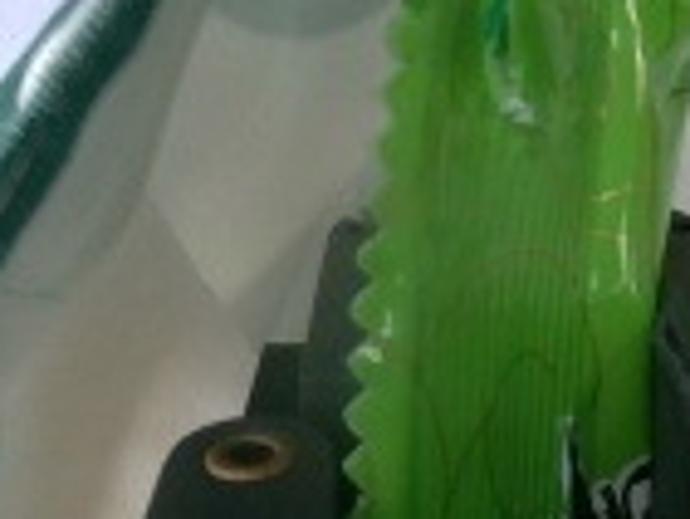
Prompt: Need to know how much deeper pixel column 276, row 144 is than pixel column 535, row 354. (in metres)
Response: about 0.132 m

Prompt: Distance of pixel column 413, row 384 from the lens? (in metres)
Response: about 0.074 m

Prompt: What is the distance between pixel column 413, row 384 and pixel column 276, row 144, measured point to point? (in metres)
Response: about 0.146 m

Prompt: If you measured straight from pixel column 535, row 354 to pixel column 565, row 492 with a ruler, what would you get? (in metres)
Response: about 0.012 m

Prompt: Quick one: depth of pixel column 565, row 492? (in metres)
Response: about 0.087 m

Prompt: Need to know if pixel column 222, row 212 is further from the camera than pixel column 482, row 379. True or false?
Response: true

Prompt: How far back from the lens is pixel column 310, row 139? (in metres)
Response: about 0.218 m

